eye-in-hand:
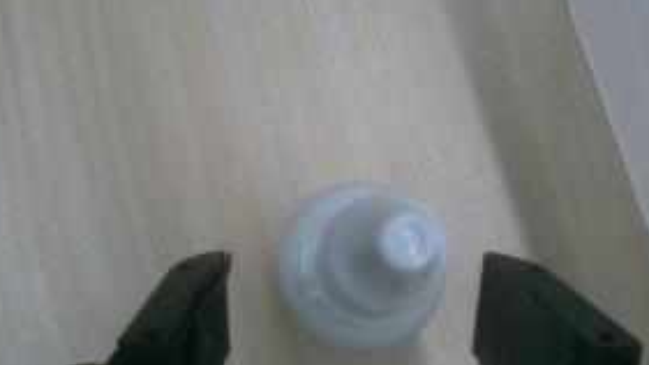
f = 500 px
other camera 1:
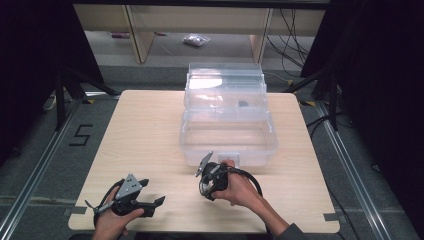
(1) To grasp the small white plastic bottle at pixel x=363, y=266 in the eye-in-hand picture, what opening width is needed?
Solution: 4.6 cm
